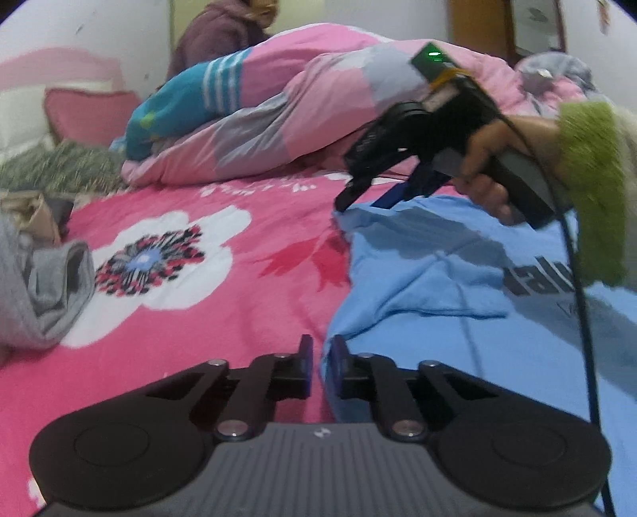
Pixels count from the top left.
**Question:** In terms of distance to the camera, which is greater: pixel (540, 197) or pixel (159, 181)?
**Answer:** Pixel (159, 181)

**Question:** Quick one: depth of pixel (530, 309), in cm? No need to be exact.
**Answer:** About 19 cm

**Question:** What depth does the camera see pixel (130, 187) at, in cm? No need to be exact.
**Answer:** About 55 cm

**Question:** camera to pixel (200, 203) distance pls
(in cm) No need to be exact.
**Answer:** About 41 cm

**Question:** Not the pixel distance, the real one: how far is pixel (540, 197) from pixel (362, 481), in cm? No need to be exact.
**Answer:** About 20 cm

